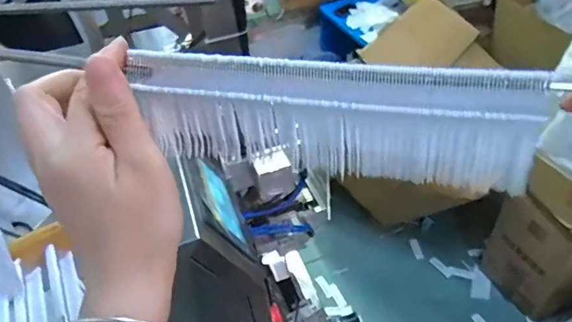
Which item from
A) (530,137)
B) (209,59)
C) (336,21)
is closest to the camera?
(530,137)

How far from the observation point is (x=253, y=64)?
0.24 meters

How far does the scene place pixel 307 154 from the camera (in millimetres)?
271

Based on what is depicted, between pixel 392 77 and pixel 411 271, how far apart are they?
1.49 metres

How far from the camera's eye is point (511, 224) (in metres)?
1.36

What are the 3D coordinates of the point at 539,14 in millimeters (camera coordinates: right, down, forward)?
(1060, -612, 1815)

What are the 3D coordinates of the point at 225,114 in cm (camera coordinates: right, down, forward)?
(-3.7, -2.8, 27.0)

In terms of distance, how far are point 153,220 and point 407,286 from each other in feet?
4.92

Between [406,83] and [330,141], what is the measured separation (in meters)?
0.06

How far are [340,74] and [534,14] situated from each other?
1.99 meters

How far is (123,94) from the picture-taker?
22.3 cm

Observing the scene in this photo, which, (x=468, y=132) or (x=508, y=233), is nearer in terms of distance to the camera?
(x=468, y=132)

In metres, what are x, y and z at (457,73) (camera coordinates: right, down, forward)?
(0.080, -0.041, 0.205)

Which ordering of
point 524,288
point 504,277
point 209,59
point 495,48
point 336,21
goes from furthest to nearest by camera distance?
point 336,21, point 495,48, point 504,277, point 524,288, point 209,59

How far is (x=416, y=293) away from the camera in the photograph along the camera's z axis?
1566 mm

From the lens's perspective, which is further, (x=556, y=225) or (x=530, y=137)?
(x=556, y=225)

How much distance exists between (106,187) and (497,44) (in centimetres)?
216.7

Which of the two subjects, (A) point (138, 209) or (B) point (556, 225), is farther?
(B) point (556, 225)

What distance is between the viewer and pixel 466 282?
1523 millimetres

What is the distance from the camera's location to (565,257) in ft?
4.13

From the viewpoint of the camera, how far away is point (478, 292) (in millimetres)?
1487

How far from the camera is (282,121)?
260 mm

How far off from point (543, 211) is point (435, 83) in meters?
1.22
